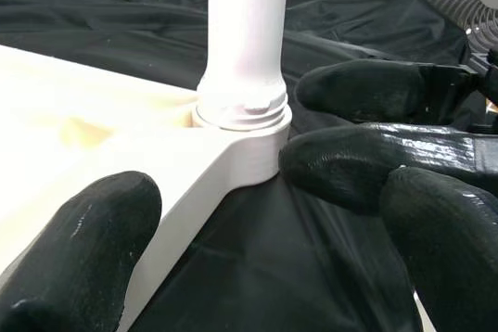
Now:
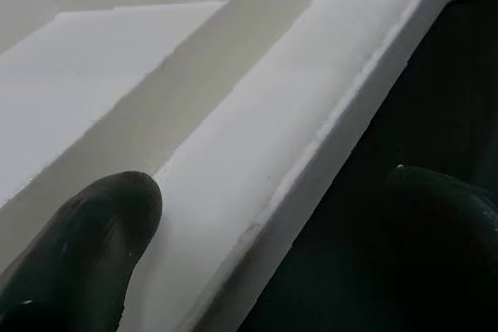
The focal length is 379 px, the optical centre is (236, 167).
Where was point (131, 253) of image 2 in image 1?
on the gripper
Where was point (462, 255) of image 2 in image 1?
on the gripper
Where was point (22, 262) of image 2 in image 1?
on the gripper
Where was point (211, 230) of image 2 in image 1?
out of view
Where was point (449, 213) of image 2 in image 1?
on the gripper
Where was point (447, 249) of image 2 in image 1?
on the gripper
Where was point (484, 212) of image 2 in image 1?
on the gripper
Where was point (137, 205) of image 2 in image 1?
on the gripper
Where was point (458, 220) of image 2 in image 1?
on the gripper
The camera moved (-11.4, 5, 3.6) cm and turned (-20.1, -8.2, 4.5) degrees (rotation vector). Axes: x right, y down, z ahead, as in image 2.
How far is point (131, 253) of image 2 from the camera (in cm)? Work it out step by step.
In image 1: it moves with the camera, so can't triangulate
Depth ≈ 8.2 cm
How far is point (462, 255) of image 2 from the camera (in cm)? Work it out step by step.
In image 1: it moves with the camera, so can't triangulate
Depth ≈ 7.3 cm
